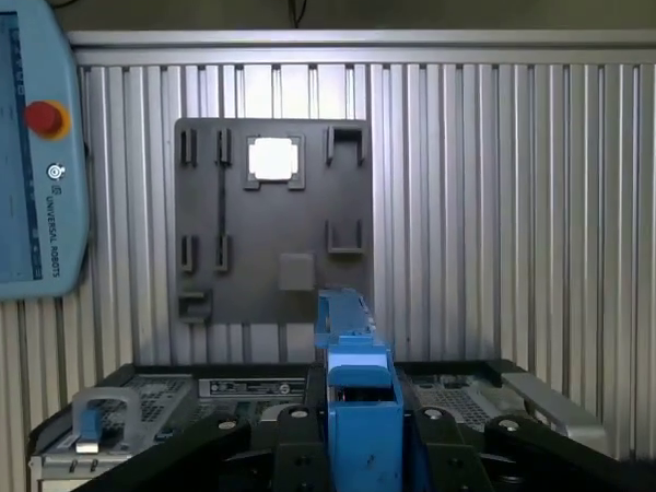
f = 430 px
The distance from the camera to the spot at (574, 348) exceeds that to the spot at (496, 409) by 11 cm.
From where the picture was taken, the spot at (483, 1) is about 130 cm away.
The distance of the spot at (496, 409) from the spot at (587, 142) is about 31 cm.
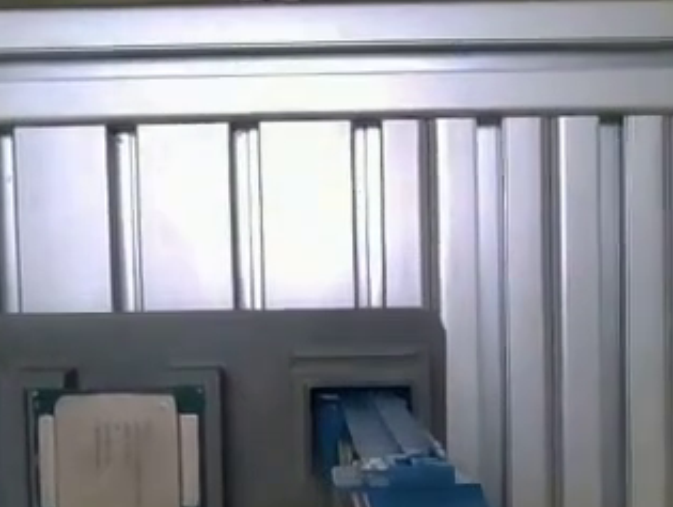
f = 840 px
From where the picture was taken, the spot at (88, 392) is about 26 cm away.
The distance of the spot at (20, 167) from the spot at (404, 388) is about 14 cm.
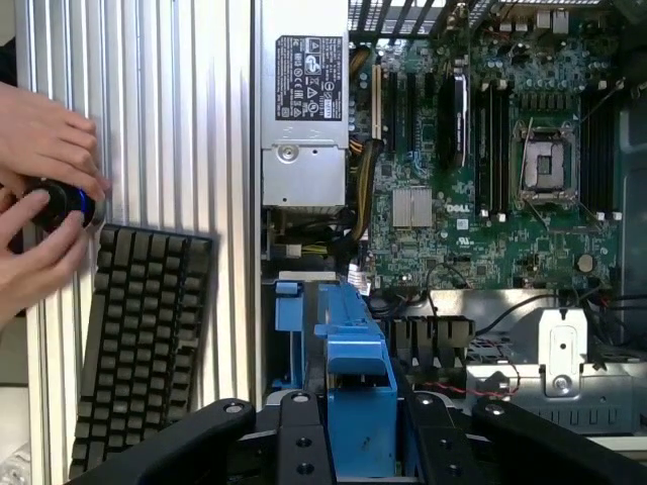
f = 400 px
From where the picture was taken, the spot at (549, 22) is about 43 cm away.
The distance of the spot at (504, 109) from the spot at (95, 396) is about 56 cm.
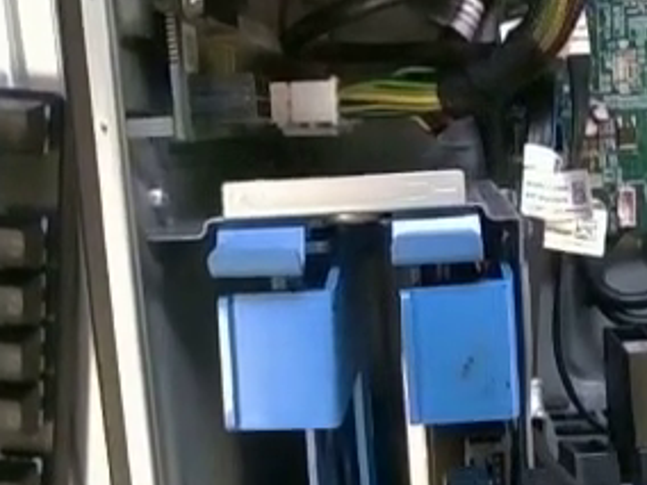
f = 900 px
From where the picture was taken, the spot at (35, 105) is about 31 cm away.
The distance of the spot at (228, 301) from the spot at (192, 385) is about 2 cm.
